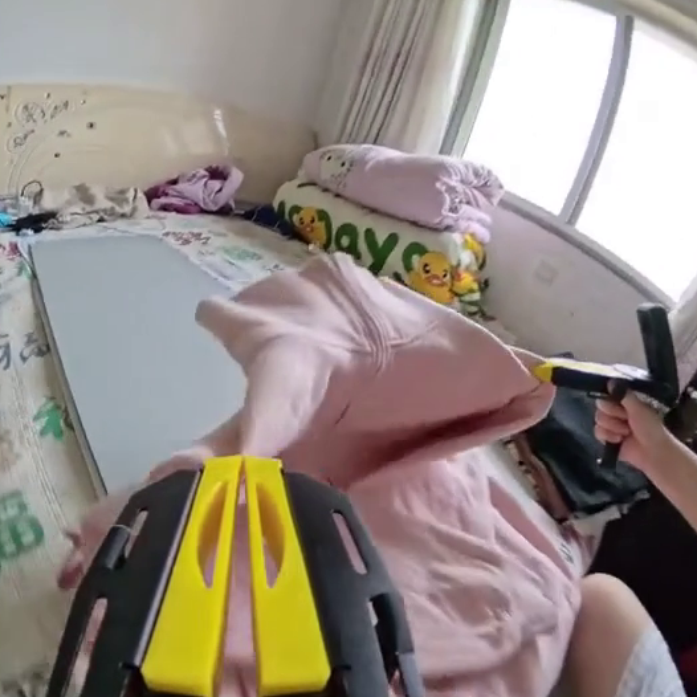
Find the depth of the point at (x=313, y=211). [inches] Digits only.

67.7

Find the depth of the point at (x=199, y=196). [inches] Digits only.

68.2

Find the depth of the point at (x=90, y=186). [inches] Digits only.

52.6

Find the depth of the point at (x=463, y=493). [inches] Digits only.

19.2

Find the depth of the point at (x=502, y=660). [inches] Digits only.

11.8

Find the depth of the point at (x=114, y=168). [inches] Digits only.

62.2

